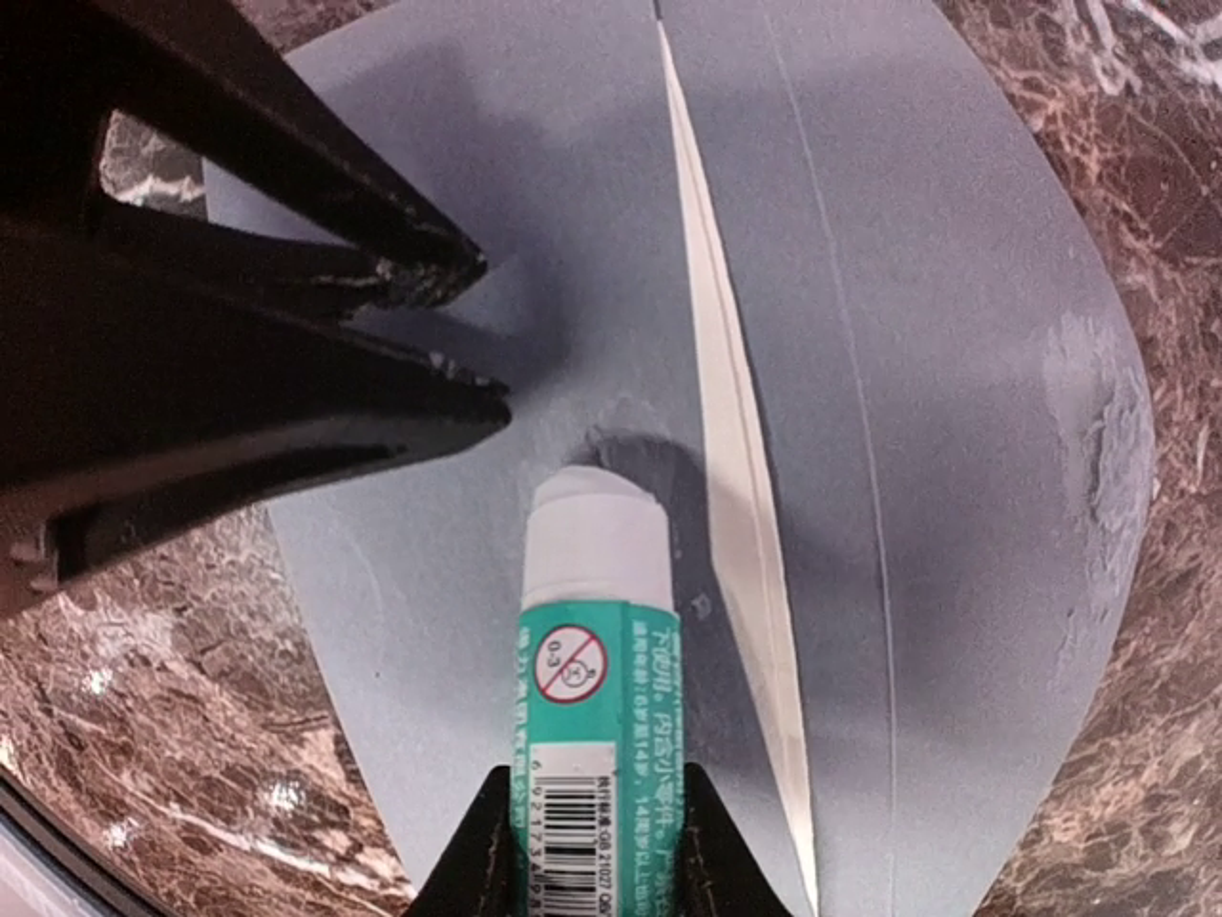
(1) To pick up the white cap, how wide is it across (millimeters)?
Solution: 20mm
(2) Any idea how far the white cap @ x=596, y=530 is from the teal-and-white glue stick @ x=596, y=812 (millimeters)?
Solution: 36mm
